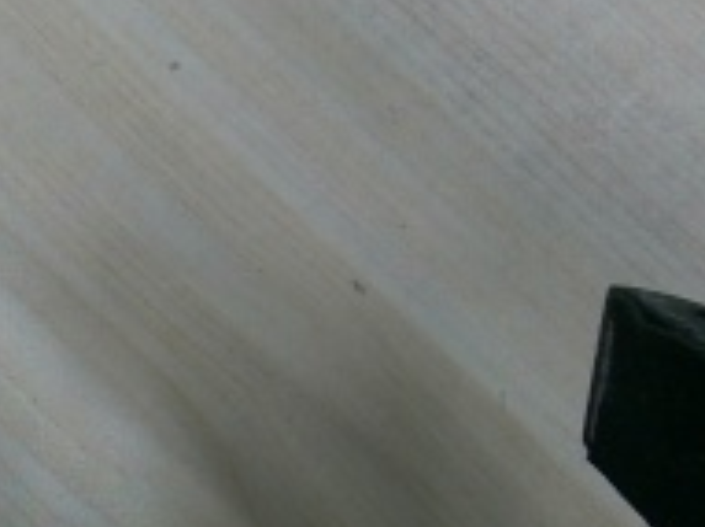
Give the depth of pixel (382, 377) relative to the camera. I need it in meters. Number only.
=> 0.137
More than 0.057 meters between the camera and pixel (522, 64)? Reply YES or NO.
=> YES.
Checking: how far is pixel (452, 469) from pixel (522, 64) (meters)? Number only.
=> 0.069
how far away is pixel (263, 414) from the camera in this shot
I need it in meters. Number only.
=> 0.135
Estimate how far from the lens pixel (463, 351) is. I need it in meters. Number only.
=> 0.139
Estimate how far from the lens pixel (179, 219) is. I need it in meters. Number only.
=> 0.134
Give an estimate of the distance between pixel (382, 377) and pixel (596, 510). I need it in meters. Number only.
=> 0.042
I want to know how far pixel (452, 469) is from the camera. I need it in meters. Number only.
=> 0.139
